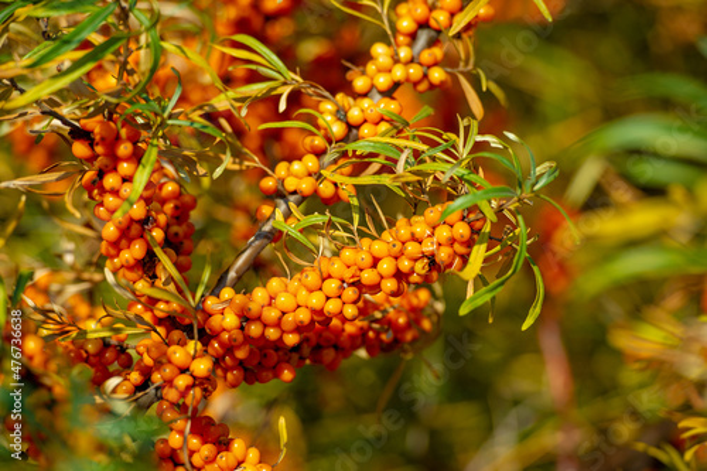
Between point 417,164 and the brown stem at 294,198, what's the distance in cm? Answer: 6.5
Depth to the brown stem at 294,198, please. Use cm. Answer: 42.6
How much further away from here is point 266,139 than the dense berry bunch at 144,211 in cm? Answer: 16.8
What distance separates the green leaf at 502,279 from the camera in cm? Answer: 37.3
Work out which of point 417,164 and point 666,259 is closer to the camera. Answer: point 417,164
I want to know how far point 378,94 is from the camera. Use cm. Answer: 44.7
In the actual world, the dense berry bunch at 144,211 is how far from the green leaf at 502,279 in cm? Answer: 15.2
